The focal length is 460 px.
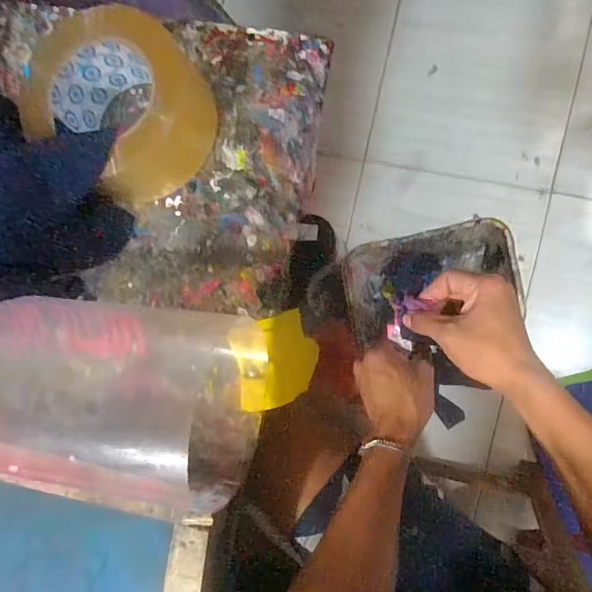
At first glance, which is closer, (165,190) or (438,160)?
(165,190)

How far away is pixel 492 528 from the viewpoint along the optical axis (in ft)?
2.847

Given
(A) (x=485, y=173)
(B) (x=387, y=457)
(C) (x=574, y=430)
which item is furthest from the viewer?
(A) (x=485, y=173)

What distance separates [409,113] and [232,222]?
82.4 cm

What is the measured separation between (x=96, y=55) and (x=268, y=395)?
28.1cm

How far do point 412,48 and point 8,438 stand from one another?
3.620 feet

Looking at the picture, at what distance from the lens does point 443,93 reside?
105.9cm

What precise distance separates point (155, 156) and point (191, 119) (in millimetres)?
39

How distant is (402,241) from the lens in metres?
0.782

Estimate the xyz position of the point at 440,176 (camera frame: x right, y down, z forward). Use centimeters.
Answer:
(32.9, -25.9, 104.2)

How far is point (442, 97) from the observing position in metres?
1.060

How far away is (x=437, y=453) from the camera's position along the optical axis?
96.1cm

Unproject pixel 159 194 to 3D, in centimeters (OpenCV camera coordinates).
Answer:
(-10.5, -7.6, 40.6)

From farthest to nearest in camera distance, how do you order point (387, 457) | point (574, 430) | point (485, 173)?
1. point (485, 173)
2. point (387, 457)
3. point (574, 430)

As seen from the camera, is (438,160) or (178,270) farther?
(438,160)

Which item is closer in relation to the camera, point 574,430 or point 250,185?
point 574,430

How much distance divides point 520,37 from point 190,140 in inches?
37.40

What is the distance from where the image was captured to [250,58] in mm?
403

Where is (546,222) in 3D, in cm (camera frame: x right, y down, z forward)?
(55.2, -15.9, 97.3)

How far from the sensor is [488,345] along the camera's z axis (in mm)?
355

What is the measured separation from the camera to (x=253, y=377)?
363 millimetres

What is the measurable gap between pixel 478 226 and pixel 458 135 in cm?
38.8

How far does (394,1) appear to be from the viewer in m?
1.129
